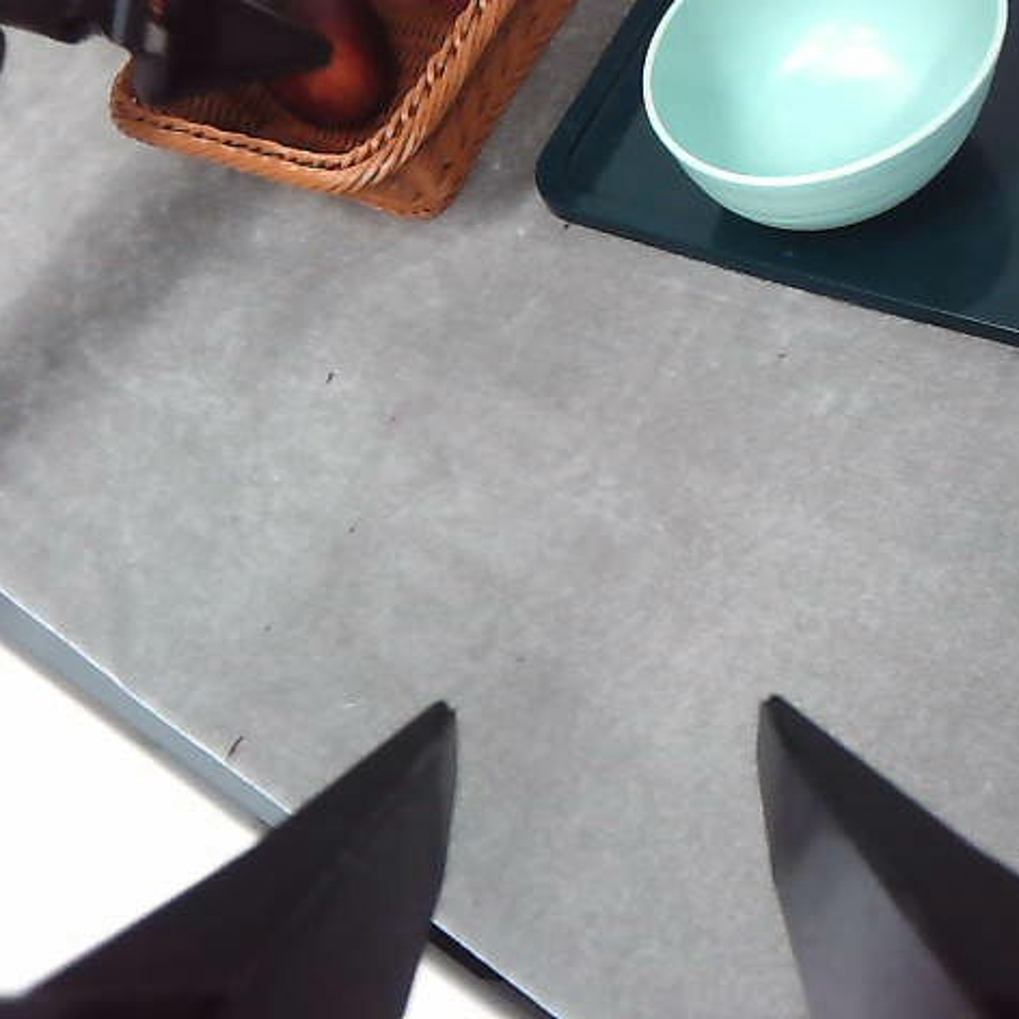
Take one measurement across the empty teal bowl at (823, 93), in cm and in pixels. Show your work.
Physical size ≈ 11.0 cm
Edges: (644, 106), (981, 106)
Size in the image = 981 - 644 = 337 px
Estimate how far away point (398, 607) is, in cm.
36.6
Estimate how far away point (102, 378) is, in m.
0.477
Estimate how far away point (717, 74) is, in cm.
37.4
